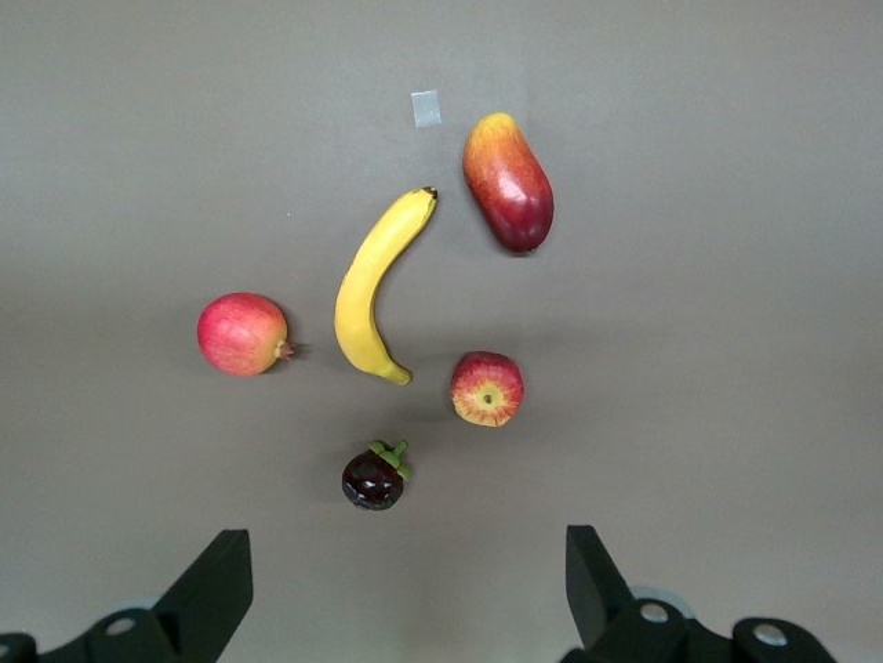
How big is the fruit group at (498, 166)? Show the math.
Actual size ≈ 11.5 cm
Edges: (476, 125), (540, 242)
Size in pixels = √((540 - 476)² + (242 - 125)²) = 133 px
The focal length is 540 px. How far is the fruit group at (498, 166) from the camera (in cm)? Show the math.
Depth = focal length × actual size / size in pixels = 540 × 11.5 / 133 = 46.7 cm
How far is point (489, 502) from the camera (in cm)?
57.5
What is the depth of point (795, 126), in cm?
48.8
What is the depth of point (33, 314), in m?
0.535
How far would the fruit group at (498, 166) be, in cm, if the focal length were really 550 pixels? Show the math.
Depth = focal length × actual size / size in pixels = 550 × 11.5 / 133 = 47.6 cm
